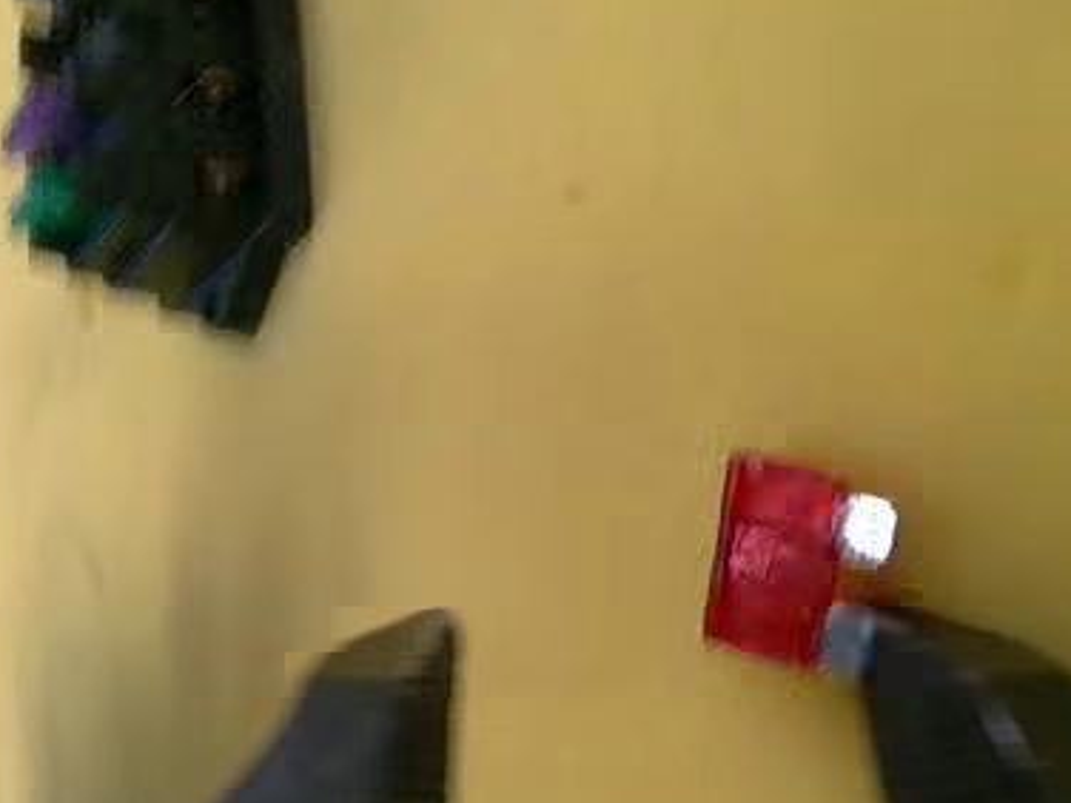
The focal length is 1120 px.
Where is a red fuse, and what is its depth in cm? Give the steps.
Pixel: (796, 525)
Edges: (773, 659), (819, 474)
Size in pixels = sqrt((819 - 773)**2 + (659 - 474)**2) = 191 px
Real size ~ 1.7 cm
Distance from the camera = focal length * real size / size in pixels = 1120 * 1.7 / 191 = 10.0 cm
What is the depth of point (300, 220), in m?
0.17
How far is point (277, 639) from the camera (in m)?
0.18
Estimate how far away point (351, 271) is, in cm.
16.3
